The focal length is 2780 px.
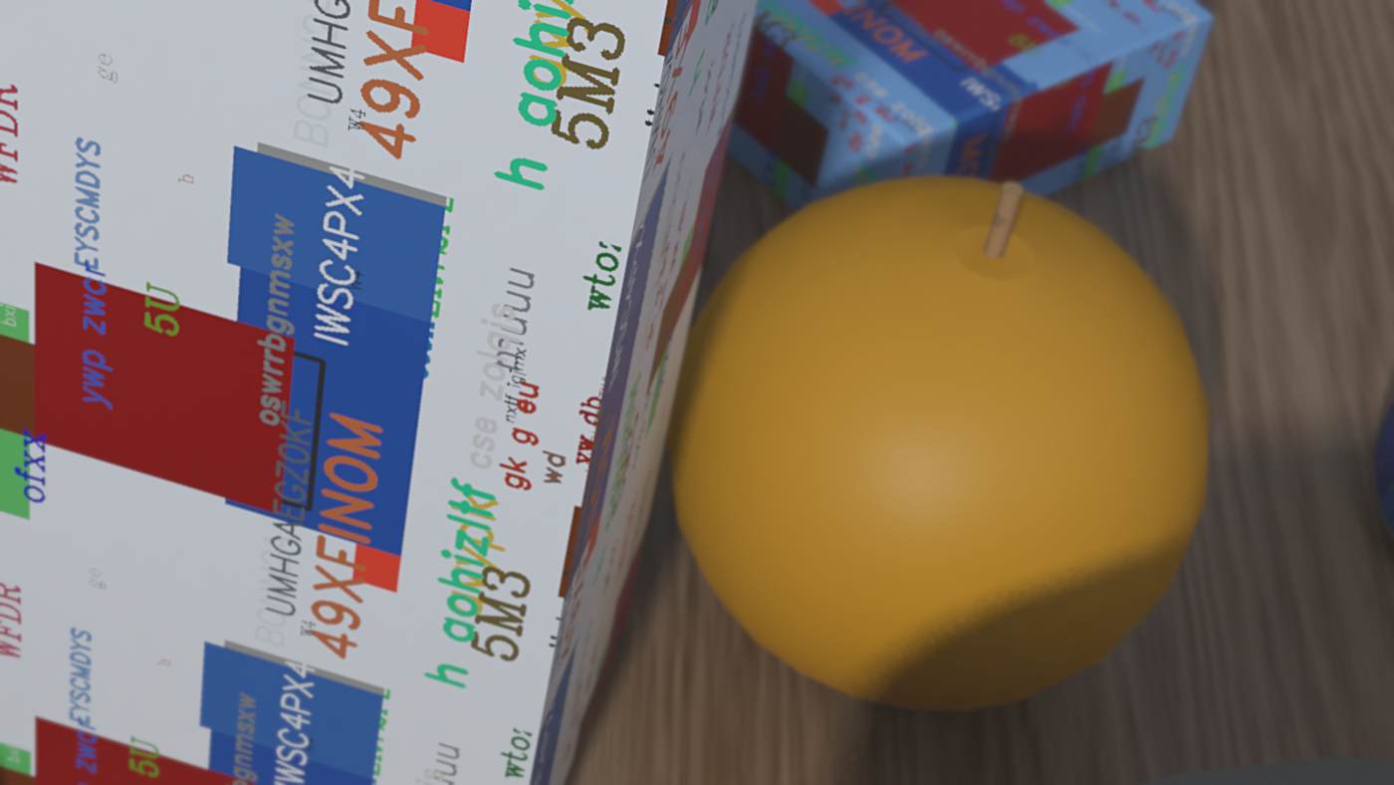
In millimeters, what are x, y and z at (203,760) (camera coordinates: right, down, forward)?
(-57, 43, 321)

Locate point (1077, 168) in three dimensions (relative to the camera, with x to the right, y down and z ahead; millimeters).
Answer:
(63, -37, 460)

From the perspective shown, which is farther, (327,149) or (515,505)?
(515,505)

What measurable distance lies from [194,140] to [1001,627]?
0.406ft

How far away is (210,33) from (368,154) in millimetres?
18

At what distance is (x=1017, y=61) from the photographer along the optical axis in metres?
0.44

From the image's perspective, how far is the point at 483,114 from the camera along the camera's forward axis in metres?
0.25

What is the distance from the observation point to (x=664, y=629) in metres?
0.38

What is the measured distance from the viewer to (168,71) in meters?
0.26

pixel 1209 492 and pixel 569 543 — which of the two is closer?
pixel 569 543

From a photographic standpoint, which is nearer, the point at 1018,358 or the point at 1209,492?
the point at 1018,358

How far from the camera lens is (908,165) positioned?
423 millimetres

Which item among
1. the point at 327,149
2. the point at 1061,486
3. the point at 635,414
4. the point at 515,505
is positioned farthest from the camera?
the point at 1061,486

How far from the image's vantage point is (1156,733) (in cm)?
37.5

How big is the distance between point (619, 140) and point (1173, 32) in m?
0.22

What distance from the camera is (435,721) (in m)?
0.31

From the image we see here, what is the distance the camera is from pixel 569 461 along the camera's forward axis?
0.905 ft

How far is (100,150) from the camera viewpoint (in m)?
0.27

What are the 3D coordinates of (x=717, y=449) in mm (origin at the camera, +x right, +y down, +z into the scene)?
(3, 7, 343)

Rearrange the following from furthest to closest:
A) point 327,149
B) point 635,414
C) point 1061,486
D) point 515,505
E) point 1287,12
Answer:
point 1287,12 > point 1061,486 > point 635,414 > point 515,505 > point 327,149

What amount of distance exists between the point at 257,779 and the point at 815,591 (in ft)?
0.23

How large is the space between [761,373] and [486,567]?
0.202ft
